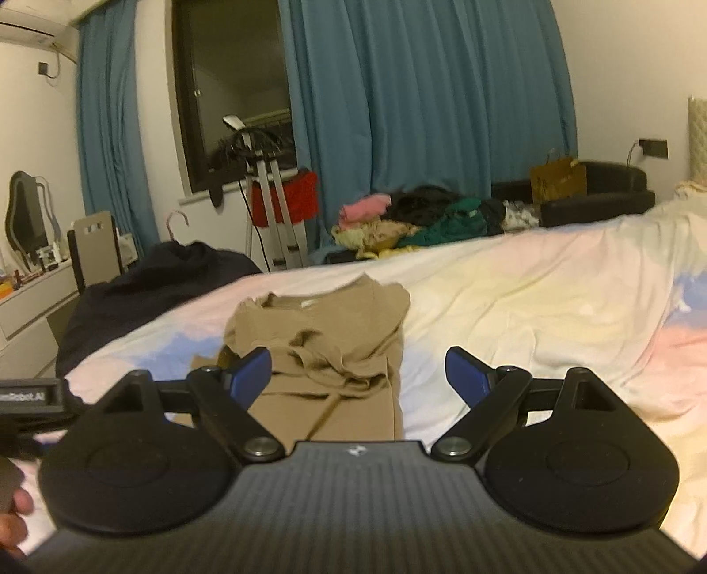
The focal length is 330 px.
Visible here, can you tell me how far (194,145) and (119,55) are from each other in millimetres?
849

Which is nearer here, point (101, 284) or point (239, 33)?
point (101, 284)

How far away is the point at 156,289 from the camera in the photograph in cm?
59.2

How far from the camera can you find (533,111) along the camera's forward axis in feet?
4.944

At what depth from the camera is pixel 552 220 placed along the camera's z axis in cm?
104.0

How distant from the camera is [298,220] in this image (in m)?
1.346

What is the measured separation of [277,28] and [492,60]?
48.35 inches

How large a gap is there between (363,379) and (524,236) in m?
0.540

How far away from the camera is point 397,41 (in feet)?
4.484

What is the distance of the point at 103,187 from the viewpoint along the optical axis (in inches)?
58.23

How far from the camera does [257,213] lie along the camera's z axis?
123.5cm

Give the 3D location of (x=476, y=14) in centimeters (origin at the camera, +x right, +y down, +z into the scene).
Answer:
(65.3, -144.6, 130.4)

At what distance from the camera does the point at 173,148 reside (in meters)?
1.579

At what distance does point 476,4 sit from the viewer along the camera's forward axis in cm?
128.0

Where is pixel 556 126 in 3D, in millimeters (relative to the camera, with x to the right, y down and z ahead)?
(1163, -873, 1534)

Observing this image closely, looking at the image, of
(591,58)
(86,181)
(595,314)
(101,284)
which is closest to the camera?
(595,314)

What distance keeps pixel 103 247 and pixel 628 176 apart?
8.019 ft

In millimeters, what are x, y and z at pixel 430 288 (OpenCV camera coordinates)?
(119, 23, 541)

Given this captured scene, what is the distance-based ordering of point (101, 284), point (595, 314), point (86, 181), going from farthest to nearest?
point (86, 181) → point (101, 284) → point (595, 314)

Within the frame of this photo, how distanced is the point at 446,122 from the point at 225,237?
4.438 ft

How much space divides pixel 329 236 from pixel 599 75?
172.1cm

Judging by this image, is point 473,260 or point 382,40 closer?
point 473,260
